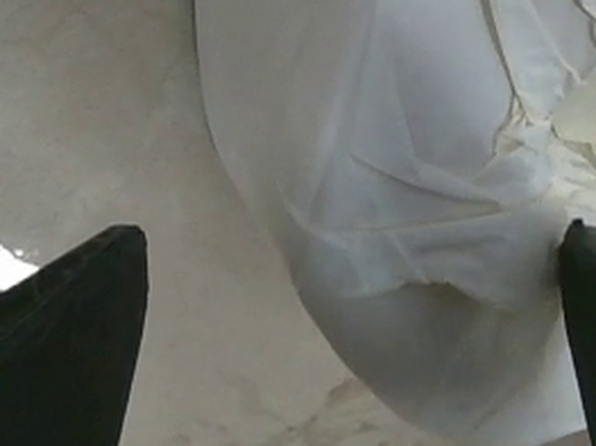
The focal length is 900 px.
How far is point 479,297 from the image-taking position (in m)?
0.140

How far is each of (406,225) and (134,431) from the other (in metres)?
0.160

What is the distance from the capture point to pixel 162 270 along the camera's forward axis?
0.249 meters

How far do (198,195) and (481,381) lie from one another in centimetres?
11.5

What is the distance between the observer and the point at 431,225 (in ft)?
0.434

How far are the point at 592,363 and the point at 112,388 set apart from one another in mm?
69

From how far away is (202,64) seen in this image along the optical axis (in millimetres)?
204

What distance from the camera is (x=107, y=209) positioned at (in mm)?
238

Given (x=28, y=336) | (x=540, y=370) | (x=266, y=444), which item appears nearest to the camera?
(x=28, y=336)

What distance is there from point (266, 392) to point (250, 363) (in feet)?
0.039

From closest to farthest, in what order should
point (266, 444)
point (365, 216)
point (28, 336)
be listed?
point (28, 336) < point (365, 216) < point (266, 444)

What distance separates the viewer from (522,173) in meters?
0.131

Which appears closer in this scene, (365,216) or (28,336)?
(28,336)

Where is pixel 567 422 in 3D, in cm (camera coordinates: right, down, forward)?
(4.8, 3.5, 16.1)

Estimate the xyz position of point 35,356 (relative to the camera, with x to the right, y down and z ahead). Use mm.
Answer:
(-29, 14, 102)

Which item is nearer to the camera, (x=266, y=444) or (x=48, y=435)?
(x=48, y=435)

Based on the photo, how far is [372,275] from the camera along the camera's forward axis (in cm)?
13.4

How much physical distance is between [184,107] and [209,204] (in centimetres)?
2.9

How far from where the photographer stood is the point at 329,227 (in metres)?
0.131

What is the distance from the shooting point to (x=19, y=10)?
213mm

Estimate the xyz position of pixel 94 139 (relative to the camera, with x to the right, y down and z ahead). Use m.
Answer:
(-0.052, -0.022, 0.230)

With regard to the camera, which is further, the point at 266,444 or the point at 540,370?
the point at 266,444

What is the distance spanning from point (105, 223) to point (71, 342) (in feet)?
0.422
